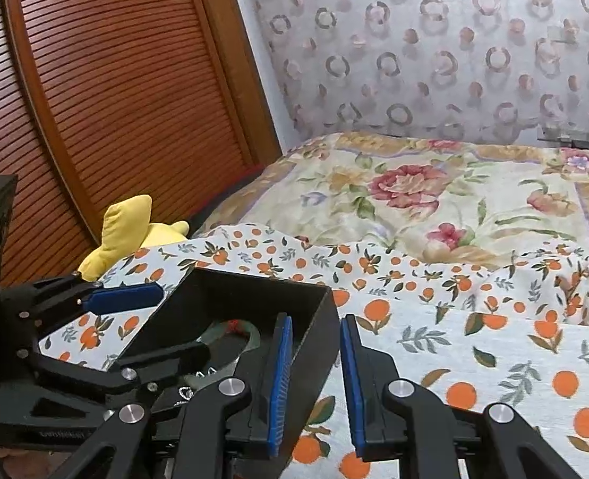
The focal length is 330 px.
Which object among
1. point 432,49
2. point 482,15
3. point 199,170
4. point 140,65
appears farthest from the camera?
point 432,49

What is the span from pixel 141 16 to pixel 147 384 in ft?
3.71

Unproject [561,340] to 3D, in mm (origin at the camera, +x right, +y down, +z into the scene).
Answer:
(190, 72, 168)

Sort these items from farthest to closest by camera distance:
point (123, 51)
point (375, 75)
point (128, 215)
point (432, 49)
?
point (375, 75)
point (432, 49)
point (123, 51)
point (128, 215)

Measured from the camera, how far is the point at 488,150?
1016 mm

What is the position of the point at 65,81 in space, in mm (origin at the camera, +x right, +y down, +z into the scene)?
(-632, -428, 653)

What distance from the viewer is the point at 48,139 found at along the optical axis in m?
0.65

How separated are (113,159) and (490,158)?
1219mm

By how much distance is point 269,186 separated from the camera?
109.7 cm

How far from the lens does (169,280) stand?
1.232ft

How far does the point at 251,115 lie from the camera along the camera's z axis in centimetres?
138.4

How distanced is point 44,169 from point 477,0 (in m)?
2.01

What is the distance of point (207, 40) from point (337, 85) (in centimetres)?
107.0

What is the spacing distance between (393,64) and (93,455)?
2.03m

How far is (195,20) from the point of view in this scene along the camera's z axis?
0.99m

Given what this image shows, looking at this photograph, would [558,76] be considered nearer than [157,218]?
No

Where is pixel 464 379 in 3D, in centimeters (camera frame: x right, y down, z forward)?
(11.1, 9.2, 18.0)

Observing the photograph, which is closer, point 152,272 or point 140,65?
point 152,272

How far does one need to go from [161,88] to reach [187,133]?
192mm

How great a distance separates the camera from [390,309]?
0.25m

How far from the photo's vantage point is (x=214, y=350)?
0.854 ft

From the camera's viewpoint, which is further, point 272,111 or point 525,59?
point 272,111

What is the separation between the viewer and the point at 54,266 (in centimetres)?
73.0
